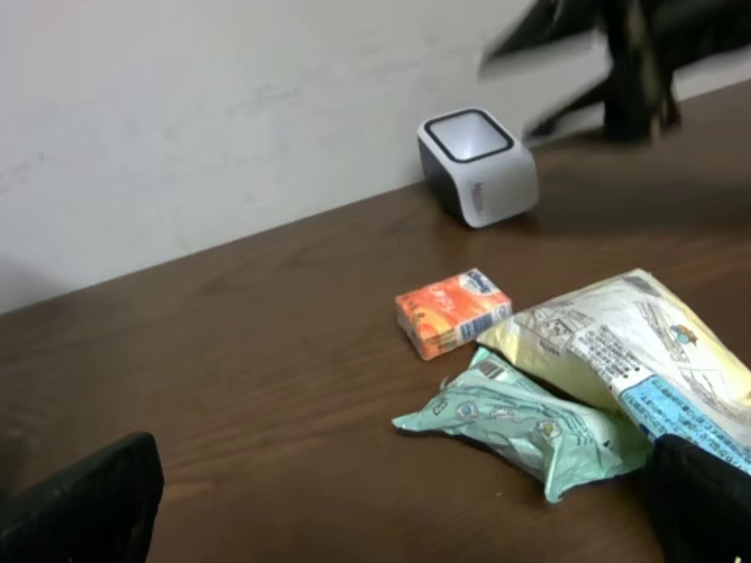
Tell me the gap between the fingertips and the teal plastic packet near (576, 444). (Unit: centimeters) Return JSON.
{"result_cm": 17.6}

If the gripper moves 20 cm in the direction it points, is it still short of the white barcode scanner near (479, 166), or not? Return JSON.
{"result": true}

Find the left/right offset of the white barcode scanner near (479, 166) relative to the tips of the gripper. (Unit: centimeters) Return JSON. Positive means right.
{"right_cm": 7.7}

